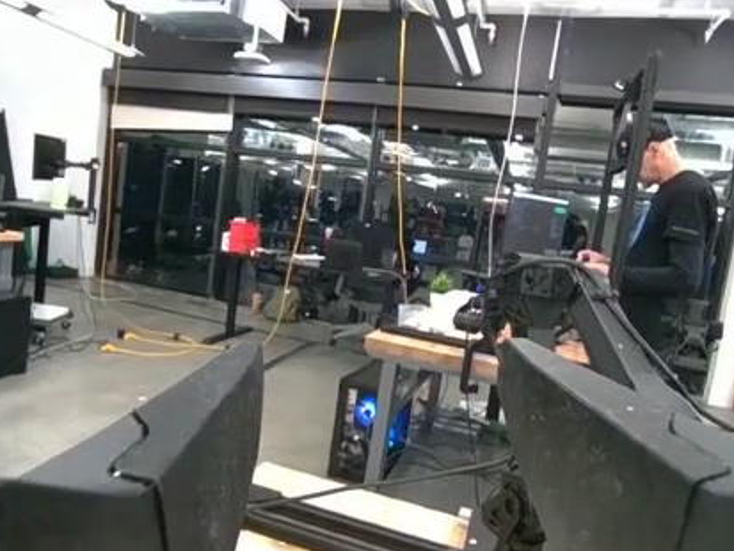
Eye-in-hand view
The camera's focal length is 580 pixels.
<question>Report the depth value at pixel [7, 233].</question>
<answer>Around 332.9cm</answer>
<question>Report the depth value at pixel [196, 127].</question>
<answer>Around 561.8cm</answer>
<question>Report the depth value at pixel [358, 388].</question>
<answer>Around 264.2cm</answer>
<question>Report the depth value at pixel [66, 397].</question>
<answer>Around 321.0cm</answer>
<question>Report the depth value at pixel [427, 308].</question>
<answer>Around 232.8cm</answer>
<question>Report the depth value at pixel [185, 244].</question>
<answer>Around 572.4cm</answer>
